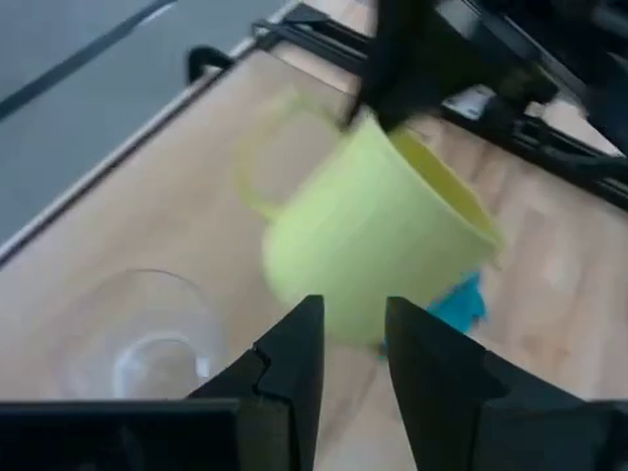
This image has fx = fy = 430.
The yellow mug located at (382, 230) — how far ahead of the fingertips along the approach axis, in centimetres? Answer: around 6.0 cm
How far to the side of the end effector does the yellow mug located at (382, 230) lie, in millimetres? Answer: right: 15 mm
